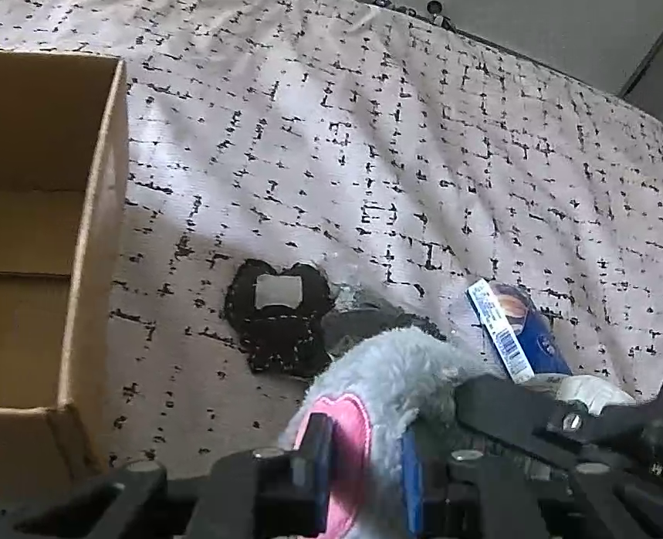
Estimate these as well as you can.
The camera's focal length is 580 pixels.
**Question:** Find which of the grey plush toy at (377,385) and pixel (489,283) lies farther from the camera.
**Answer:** pixel (489,283)

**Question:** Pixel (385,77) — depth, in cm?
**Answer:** 49.7 cm

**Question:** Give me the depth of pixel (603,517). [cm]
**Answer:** 7.3 cm

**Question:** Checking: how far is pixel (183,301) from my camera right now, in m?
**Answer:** 0.294 m

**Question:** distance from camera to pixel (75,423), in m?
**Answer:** 0.155 m

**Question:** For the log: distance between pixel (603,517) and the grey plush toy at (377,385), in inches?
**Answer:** 2.9 in

